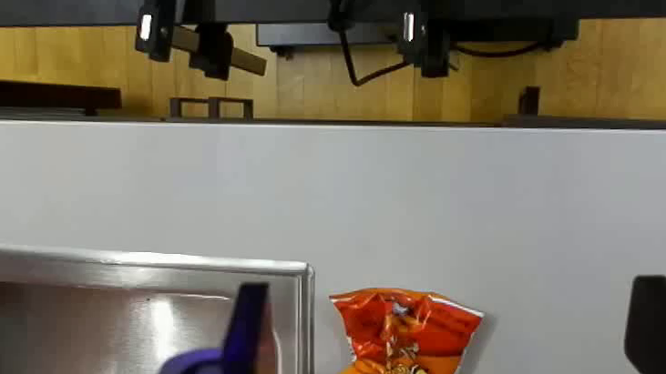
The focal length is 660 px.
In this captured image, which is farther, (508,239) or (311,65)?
(311,65)

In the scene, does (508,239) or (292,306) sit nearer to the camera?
(508,239)

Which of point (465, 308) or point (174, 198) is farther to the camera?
point (174, 198)

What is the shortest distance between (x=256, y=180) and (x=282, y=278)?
0.084m

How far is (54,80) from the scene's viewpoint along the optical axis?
5.293 ft

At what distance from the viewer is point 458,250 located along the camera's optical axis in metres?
0.511

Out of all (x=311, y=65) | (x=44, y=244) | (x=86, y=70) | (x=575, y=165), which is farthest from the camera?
(x=86, y=70)

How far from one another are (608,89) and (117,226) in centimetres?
104.3

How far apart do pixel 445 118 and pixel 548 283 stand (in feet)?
2.944

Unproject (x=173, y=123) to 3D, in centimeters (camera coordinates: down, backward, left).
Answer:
(-5.3, -55.8, 13.3)

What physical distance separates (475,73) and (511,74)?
70 mm

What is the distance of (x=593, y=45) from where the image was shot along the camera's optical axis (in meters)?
1.300

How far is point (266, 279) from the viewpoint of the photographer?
54.5 centimetres

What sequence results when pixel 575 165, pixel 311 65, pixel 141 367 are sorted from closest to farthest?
pixel 575 165
pixel 141 367
pixel 311 65

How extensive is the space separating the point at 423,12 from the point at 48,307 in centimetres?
52.0

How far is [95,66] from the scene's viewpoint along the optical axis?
1.586 metres

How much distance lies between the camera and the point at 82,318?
2.360ft

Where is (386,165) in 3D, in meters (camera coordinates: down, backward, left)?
(-0.016, -0.518, -0.041)

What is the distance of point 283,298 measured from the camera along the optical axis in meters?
0.544

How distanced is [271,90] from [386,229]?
991 mm

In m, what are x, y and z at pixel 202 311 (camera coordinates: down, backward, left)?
(0.127, -0.668, 0.133)

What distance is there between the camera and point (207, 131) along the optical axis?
1.803ft

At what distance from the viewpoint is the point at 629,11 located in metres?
0.470
